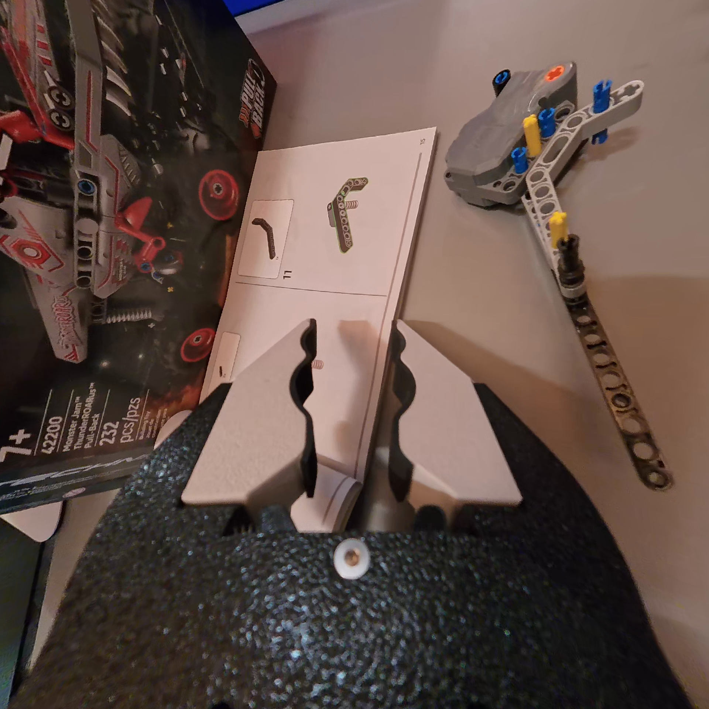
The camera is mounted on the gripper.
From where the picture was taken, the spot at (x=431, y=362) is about 10.5 cm away.
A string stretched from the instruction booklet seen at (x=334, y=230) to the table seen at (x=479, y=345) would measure 11.0 cm.
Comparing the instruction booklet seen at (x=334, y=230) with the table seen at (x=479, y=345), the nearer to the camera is the table.
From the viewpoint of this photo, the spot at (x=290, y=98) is 21.0 cm away.
